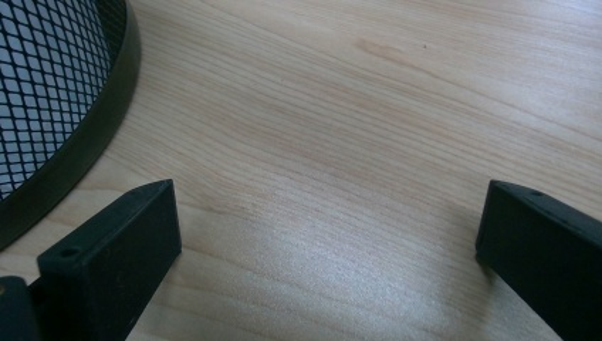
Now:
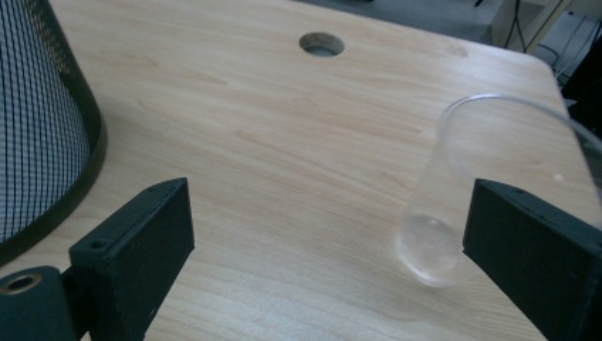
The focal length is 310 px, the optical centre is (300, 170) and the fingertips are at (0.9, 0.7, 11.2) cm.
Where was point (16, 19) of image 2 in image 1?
out of view
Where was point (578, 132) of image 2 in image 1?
out of view
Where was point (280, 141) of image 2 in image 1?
[437, 61]
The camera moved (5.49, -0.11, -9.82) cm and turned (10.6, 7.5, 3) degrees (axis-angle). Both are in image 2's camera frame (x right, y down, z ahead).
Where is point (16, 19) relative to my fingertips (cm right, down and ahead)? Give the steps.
Match in image 1: out of view, so can't triangulate
Depth by eye ≈ 15.3 cm
Right of the camera = (x - centre x) * depth / focal length = (16 - 300) * 15.3 / 310 = -14.0 cm
Down from the camera = (y - centre y) * depth / focal length = (19 - 170) * 15.3 / 310 = -7.5 cm
Offset = (right, down, depth) - fingertips = (-14.0, -7.5, 15.3) - (0.9, 0.7, 11.2) = (-14.9, -8.2, 4.1) cm
Is that point where the fingertips would close? no
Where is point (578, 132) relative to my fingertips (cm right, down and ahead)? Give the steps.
Match in image 1: out of view, so can't triangulate
Depth by eye ≈ 13.8 cm
Right of the camera = (x - centre x) * depth / focal length = (578 - 300) * 13.8 / 310 = 12.4 cm
Down from the camera = (y - centre y) * depth / focal length = (132 - 170) * 13.8 / 310 = -1.7 cm
Offset = (right, down, depth) - fingertips = (12.4, -1.7, 13.8) - (0.9, 0.7, 11.2) = (11.5, -2.4, 2.6) cm
Is that point where the fingertips would close? no
